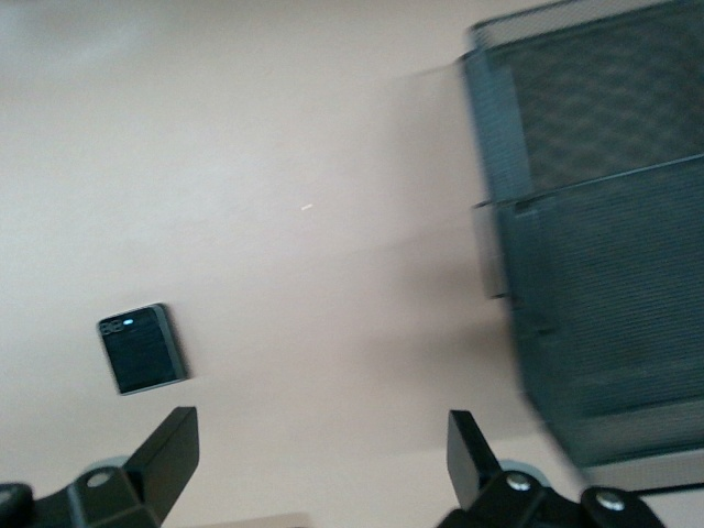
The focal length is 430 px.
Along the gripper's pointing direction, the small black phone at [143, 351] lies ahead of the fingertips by 275 mm.
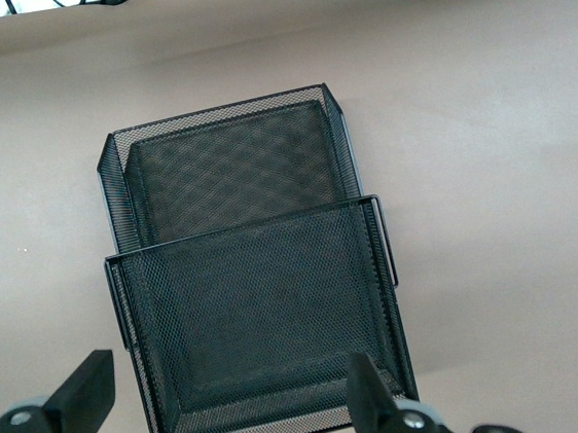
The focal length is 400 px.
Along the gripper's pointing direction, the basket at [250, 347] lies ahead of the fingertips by 313 mm.
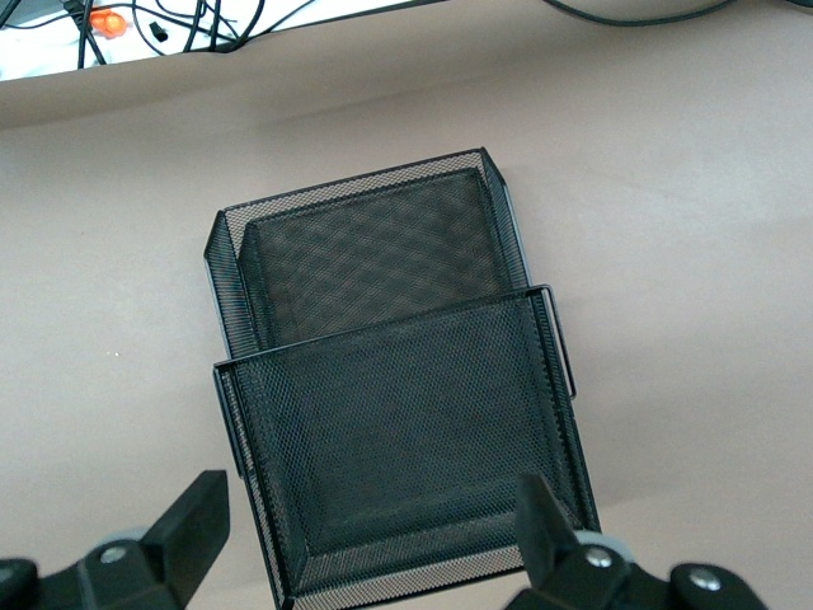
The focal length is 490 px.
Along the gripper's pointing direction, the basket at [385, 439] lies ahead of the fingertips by 315 mm.
